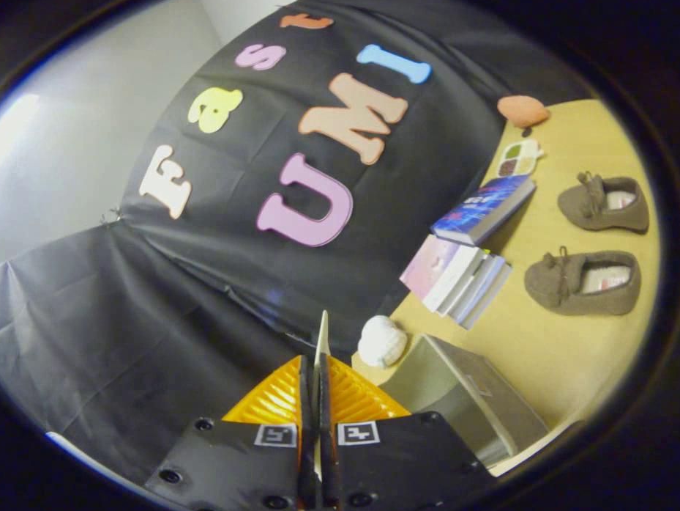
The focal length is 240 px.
<question>how far away is the spot at x=395, y=317 from the camera in this shot
Measure in mm.</question>
<answer>744</answer>
<question>How much distance separates the camera from the spot at x=168, y=181, in mm?</question>
<answer>828</answer>
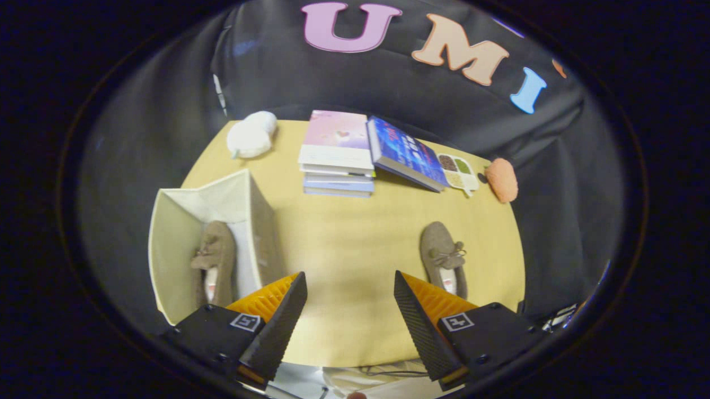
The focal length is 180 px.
<question>how far away is the spot at x=310, y=313 from the camera in this shot
Measure in mm.</question>
<answer>275</answer>
<question>How much distance separates the camera from the spot at x=413, y=120, in mm?</question>
<answer>711</answer>
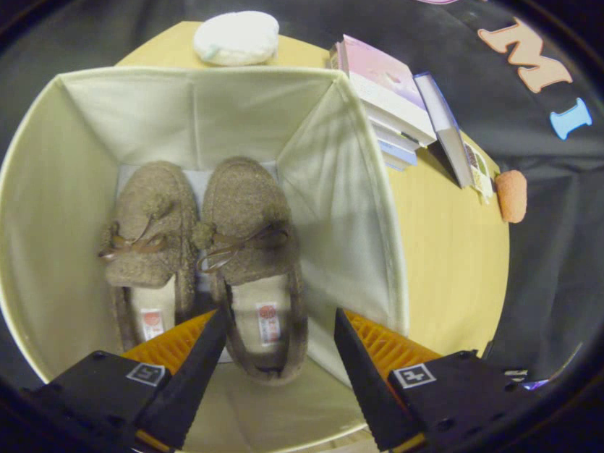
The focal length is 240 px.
<question>how far away is the spot at x=164, y=296 from the camera in this shot
Measure in mm.</question>
<answer>163</answer>
<question>How much distance separates the camera from the spot at x=167, y=161, in mm?</question>
<answer>205</answer>
